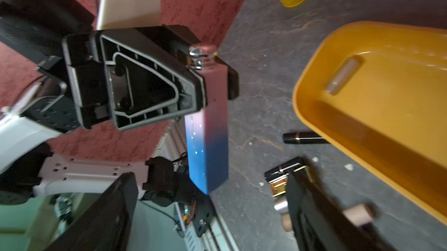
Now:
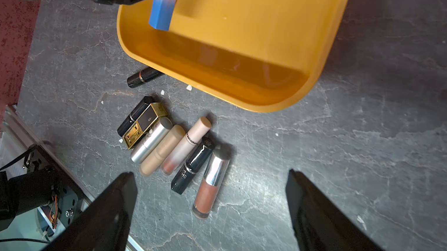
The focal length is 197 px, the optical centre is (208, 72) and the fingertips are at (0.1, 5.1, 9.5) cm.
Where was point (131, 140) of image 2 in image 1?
[277, 190]
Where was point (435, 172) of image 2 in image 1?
out of view
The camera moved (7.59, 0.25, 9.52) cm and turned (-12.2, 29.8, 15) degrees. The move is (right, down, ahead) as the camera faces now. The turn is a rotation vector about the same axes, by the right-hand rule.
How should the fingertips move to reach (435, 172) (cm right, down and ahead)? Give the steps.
Same point in image 1: out of view, so can't triangulate
Estimated depth: about 16.1 cm
Right of the camera: about 18.6 cm
Down from the camera: about 7.7 cm
Offset = (right, down, depth) - fingertips = (18.6, 7.7, 16.1) - (0.1, 5.1, 9.5) = (18.5, 2.6, 6.6) cm
Would the fingertips close on that exact spot? no
